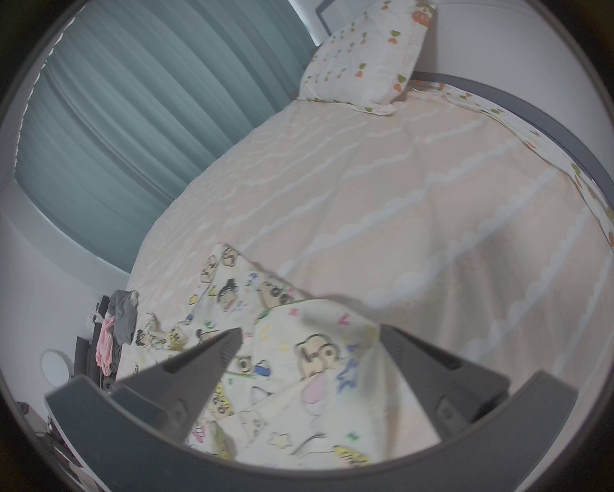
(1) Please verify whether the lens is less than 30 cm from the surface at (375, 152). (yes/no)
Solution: yes
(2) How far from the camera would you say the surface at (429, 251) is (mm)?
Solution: approximately 125 mm
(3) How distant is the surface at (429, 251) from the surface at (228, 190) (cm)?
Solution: approximately 48.6 cm
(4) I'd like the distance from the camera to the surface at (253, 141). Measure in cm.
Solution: approximately 63.2 cm
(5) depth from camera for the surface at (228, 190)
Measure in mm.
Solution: approximately 437 mm
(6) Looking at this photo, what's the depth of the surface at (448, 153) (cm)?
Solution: approximately 16.0 cm
